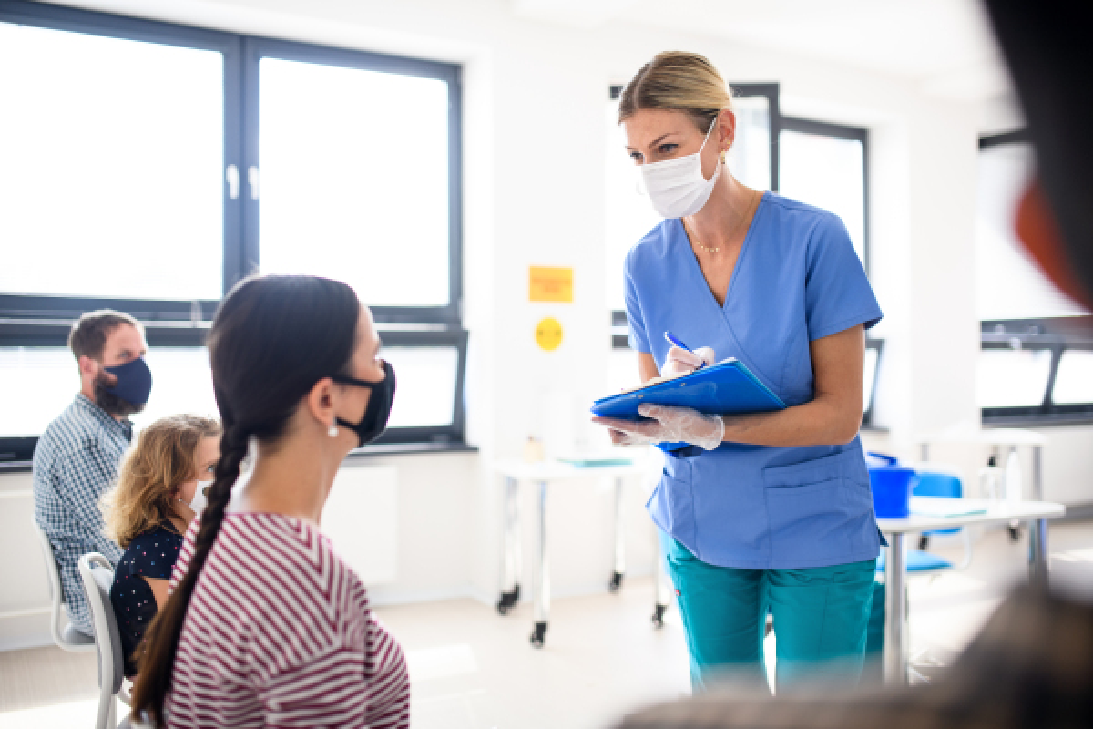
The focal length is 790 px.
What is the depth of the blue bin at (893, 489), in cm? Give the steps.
Opposite edges: (888, 455), (898, 518)
Real size ~ 20.5 cm
Size in the image = sqrt((898 - 888)**2 + (518 - 455)**2) = 64 px
Distance = focal length * real size / size in the image = 790 * 20.5 / 64 = 253.0 cm
